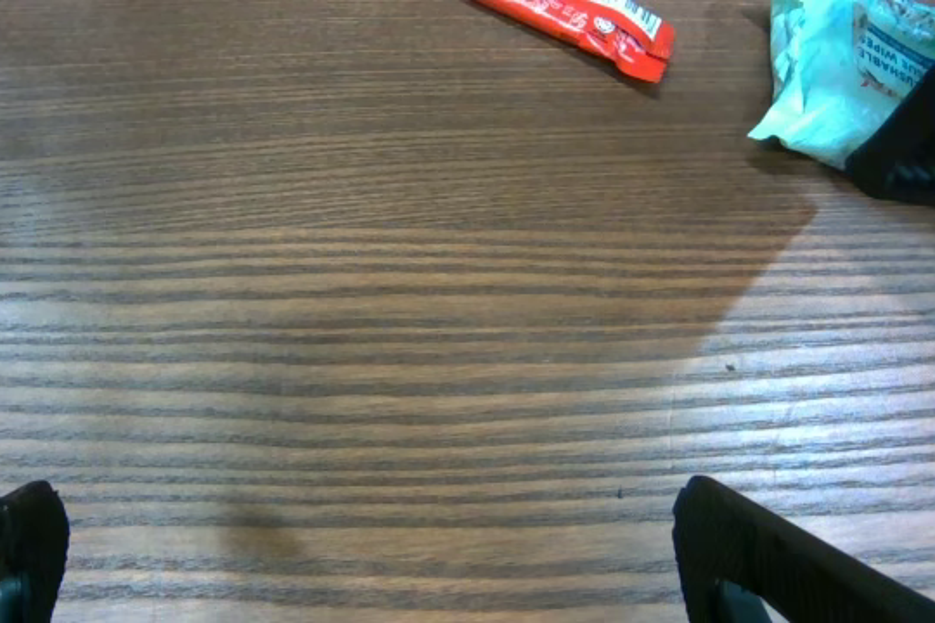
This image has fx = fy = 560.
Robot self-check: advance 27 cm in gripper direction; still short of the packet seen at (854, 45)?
no

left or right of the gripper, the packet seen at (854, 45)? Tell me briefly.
Right, as far as I can tell.

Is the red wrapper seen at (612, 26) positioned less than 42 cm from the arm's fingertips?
yes

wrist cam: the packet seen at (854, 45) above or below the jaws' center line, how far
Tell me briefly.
7.0 cm up in the wrist view.

